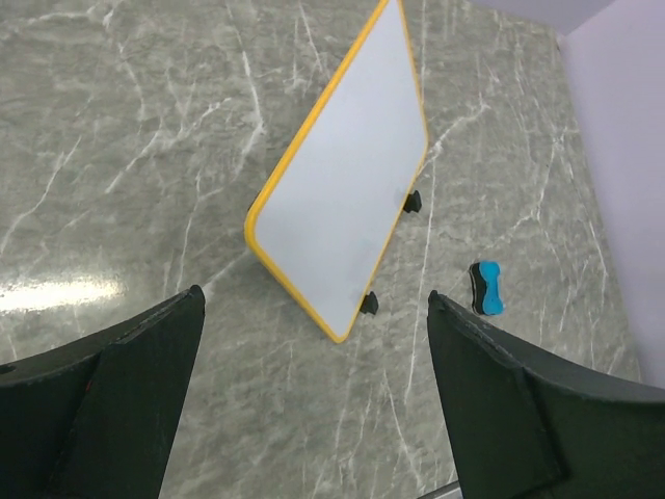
Input: What is the projected distance from the fingertips to the blue eraser along the approach direction? Give it in cm. Roughly is fine.
Output: 21
Input: How far must the fingertips go to be at the whiteboard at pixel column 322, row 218? Give it in cm. Roughly is fine.
Output: 21
Input: Give the horizontal offset in the image from the fingertips to the blue eraser. Give it in cm. Roughly is fine. Positive means right.
Output: +21
